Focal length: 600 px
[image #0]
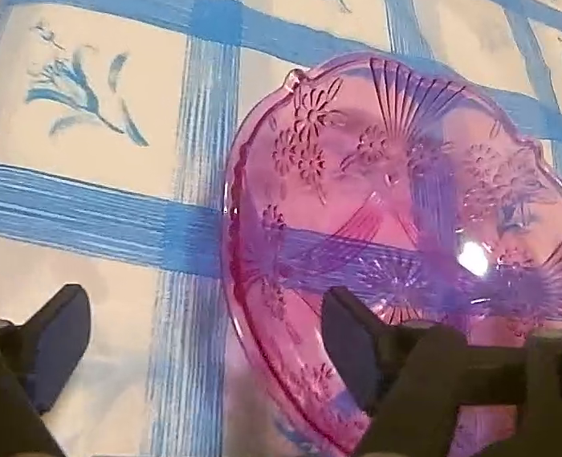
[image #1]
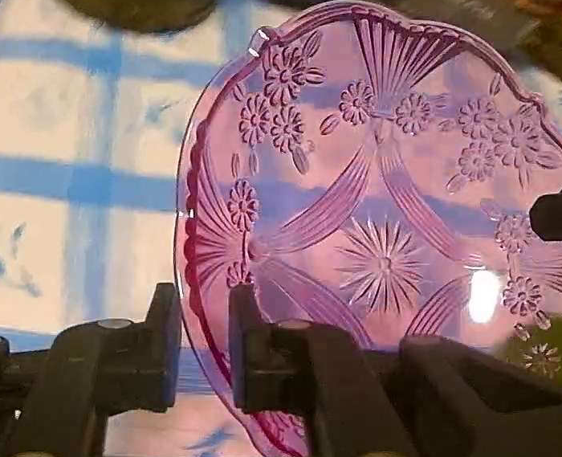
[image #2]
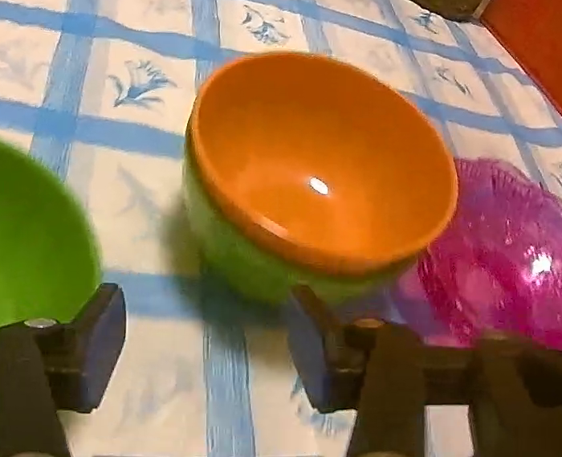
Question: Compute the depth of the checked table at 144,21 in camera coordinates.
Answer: 479 mm.

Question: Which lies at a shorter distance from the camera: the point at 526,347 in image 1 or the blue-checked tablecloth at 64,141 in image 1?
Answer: The point at 526,347 in image 1.

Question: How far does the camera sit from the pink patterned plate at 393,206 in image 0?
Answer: 268 mm.

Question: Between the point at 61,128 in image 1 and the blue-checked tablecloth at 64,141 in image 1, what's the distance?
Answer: 11 mm.

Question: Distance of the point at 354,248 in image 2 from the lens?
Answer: 371 mm.

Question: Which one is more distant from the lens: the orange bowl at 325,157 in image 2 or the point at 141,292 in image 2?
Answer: The orange bowl at 325,157 in image 2.

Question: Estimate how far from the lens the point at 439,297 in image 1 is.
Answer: 233 mm.

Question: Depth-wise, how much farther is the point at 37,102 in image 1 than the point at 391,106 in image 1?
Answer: 155 mm.

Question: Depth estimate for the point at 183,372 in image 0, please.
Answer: 201 mm.

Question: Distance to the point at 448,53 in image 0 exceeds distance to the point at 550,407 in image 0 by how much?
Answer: 261 mm.

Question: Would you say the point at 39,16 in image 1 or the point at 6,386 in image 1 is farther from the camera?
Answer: The point at 39,16 in image 1.

